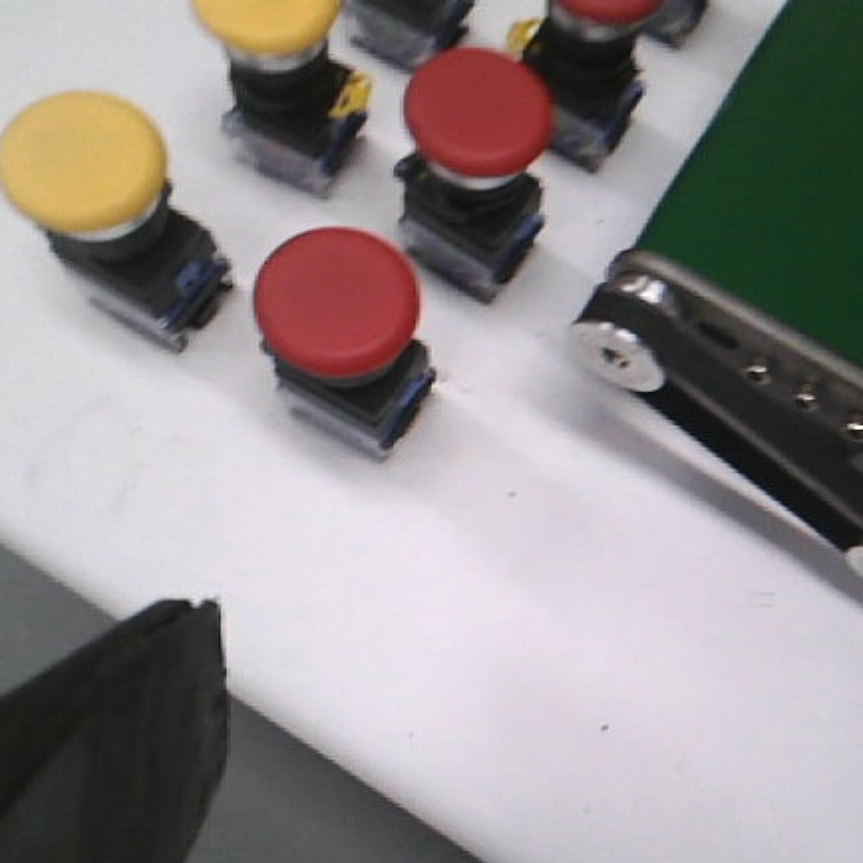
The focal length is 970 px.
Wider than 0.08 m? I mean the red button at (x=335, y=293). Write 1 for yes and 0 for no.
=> 0
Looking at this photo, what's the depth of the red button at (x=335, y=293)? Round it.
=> 0.23 m.
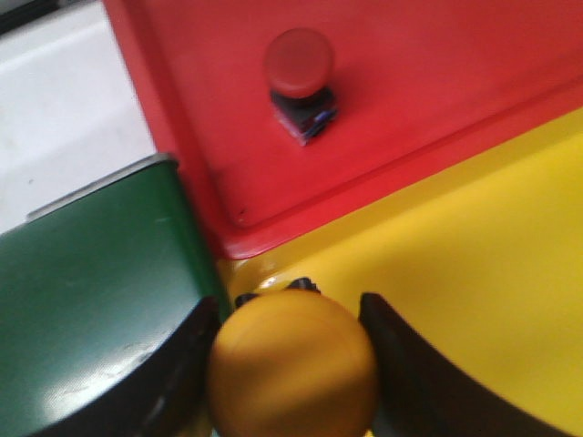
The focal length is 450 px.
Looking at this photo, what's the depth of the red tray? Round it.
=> 0.31 m.
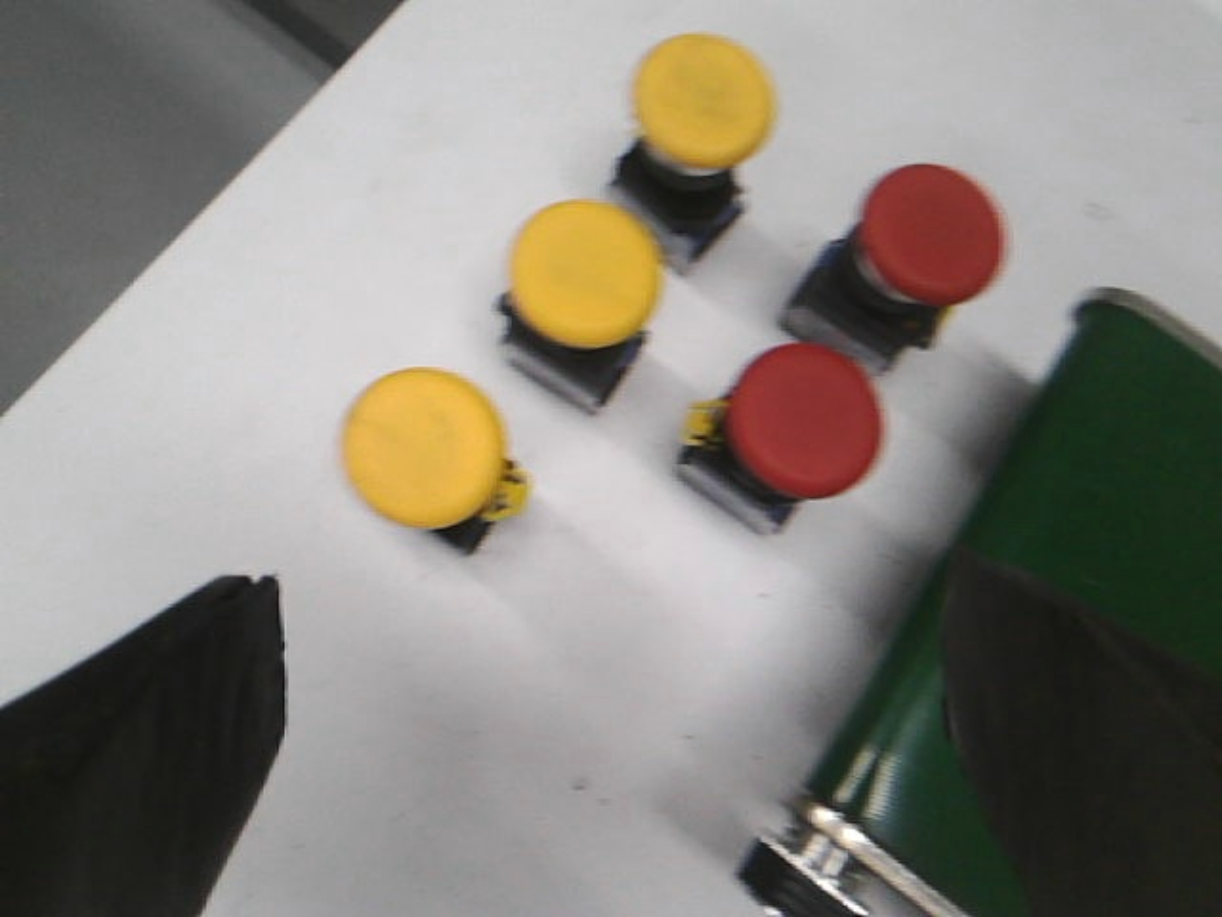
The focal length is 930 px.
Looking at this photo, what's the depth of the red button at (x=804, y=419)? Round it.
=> 0.22 m.
